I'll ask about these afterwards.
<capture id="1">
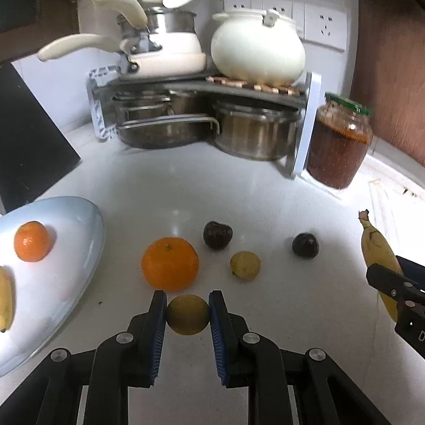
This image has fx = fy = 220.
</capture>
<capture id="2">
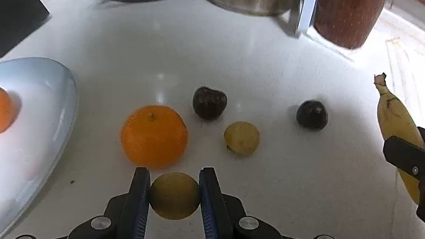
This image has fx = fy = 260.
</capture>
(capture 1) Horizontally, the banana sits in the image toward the right.
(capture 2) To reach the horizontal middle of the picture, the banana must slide left.
